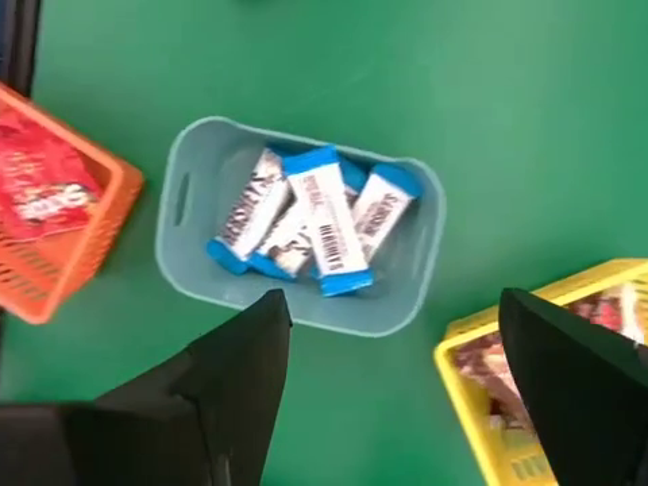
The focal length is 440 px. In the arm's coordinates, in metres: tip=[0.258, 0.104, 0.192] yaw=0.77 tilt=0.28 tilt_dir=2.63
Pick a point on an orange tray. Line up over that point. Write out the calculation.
Orange tray: at (26, 272)
Spot straight below the gripper: (390, 246)
Offset right in the picture ≈ -0.239 m
Offset up in the picture ≈ -0.016 m
Picture right, in the arm's axes = (cos(yaw), sin(yaw)) = (cos(0.77), sin(0.77)) = (0.718, 0.696)
Picture up, in the arm's axes = (-sin(yaw), cos(yaw)) = (-0.696, 0.718)
Move = offset right * picture right + offset up * picture up = -0.239 * (0.718, 0.696) + (-0.016) * (-0.696, 0.718) = (-0.160, -0.178) m
New position = tip + move = (0.258, 0.104) + (-0.160, -0.178) = (0.098, -0.074) m
Length of the move = sqrt((-0.160)^2 + (-0.178)^2) = 0.239 m
Lined up already (within 0.02 m)? 0.239 >= 0.02, so no
